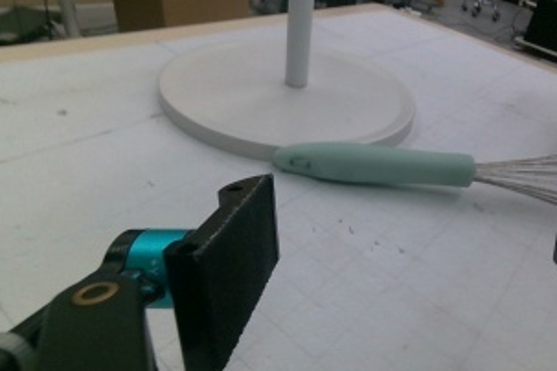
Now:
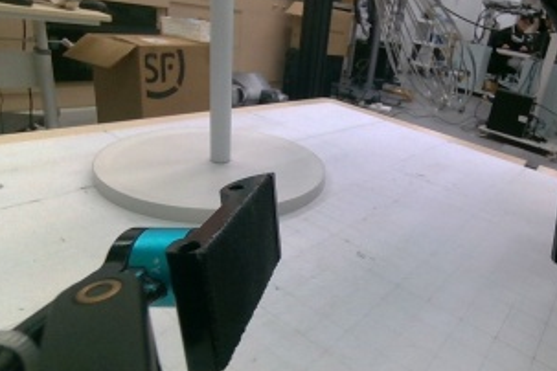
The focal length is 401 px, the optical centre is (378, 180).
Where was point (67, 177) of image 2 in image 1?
[131, 101]
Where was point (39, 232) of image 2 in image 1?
[122, 173]
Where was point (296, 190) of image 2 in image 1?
[390, 124]
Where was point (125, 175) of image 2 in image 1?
[199, 101]
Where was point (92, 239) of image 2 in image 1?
[182, 183]
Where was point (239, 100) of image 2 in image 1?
[262, 0]
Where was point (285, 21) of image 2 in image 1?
out of view
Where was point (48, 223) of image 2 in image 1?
[128, 161]
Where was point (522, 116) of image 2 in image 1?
out of view
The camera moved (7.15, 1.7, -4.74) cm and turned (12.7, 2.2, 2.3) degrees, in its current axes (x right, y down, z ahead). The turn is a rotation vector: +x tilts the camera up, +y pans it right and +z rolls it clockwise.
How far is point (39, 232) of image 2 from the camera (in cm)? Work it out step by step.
Same point in image 1: (122, 173)
Lens distortion: small
Without the rotation = (122, 173) rotated by (-12.7, -2.2, -2.3) degrees = (95, 275)
Shift in x = 95 - 39 = 56 px
Pixels from centre = 95 - 378 = -283 px
Depth = (focal length * move right - pixels from centre * move ahead) / shift = (401 * 7.15 - (-283) * (-4.74)) / 56 = (2867.15 - 1341.42) / 56 = 1525.73 / 56 = 27.2 cm
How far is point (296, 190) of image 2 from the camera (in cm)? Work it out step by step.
Same point in image 1: (390, 124)
Lens distortion: small
Without the rotation = (390, 124) rotated by (-12.7, -2.2, -2.3) degrees = (374, 213)
Shift in x = 374 - 296 = 78 px
Pixels from centre = 374 - 378 = -4 px
Depth = (focal length * move right - pixels from centre * move ahead) / shift = (401 * 7.15 - (-4) * (-4.74)) / 78 = (2867.15 - 18.96) / 78 = 2848.19 / 78 = 36.5 cm
